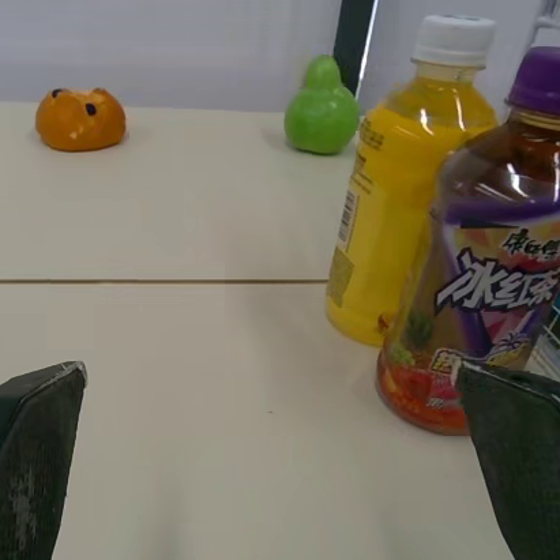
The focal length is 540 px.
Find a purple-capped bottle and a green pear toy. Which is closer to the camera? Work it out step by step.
Purple-capped bottle: at (498, 301), depth ≈ 19.6 cm
Green pear toy: at (320, 112), depth ≈ 51.0 cm
Depths: 19.6 < 51.0
Answer: purple-capped bottle
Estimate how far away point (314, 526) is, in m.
0.20
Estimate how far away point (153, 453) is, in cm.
22.3
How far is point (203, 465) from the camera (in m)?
0.22
